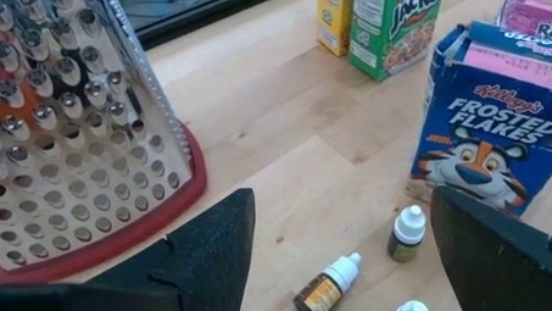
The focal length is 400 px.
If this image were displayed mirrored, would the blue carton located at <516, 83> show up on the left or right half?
left
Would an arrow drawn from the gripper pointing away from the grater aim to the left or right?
right
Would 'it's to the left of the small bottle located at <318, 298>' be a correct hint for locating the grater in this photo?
yes
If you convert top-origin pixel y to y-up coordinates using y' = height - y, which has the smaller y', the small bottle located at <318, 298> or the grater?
the small bottle
